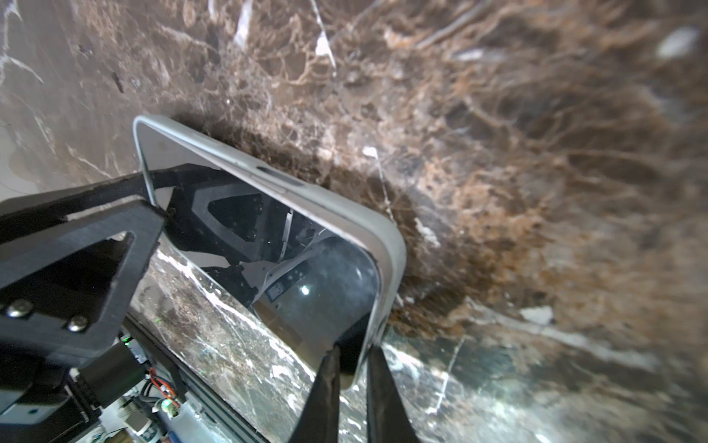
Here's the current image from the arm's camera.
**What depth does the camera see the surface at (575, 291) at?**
6.1 centimetres

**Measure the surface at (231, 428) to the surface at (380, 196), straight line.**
34.3 centimetres

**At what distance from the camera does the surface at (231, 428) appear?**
28.4 centimetres

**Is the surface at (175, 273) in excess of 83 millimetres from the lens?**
yep

